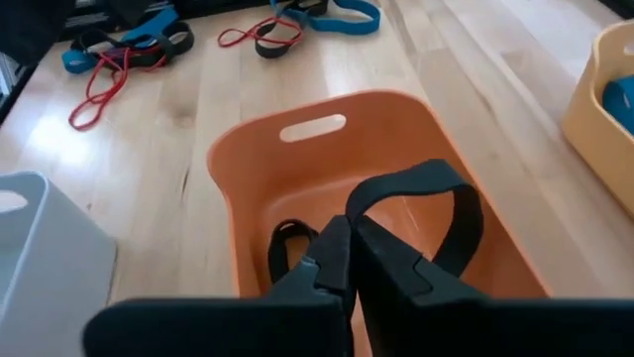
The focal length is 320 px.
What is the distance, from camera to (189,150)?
0.312 metres

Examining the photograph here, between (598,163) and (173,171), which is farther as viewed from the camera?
(173,171)

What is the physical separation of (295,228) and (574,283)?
18.9 centimetres

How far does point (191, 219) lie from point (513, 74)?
1.104 feet

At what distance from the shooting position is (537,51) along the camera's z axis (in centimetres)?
33.8

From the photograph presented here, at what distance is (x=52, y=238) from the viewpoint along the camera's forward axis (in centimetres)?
19.0

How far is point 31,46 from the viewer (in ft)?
0.324

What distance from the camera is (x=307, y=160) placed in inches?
9.69

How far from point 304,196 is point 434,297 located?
20.7 cm

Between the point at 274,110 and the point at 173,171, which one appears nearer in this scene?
the point at 173,171

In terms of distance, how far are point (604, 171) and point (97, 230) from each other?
0.375 m

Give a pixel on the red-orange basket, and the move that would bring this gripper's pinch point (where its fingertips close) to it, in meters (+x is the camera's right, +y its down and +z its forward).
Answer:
(247,163), offset (-0.059, -0.028, 0.115)

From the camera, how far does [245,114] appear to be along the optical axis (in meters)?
0.332

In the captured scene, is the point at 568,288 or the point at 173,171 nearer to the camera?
the point at 568,288

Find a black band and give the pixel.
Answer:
(411,214)

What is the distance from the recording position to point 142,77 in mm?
390

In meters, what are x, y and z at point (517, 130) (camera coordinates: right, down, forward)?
(0.178, -0.041, 0.282)

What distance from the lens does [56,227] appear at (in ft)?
0.639

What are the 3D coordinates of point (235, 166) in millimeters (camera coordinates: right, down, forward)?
(-55, -8, 218)
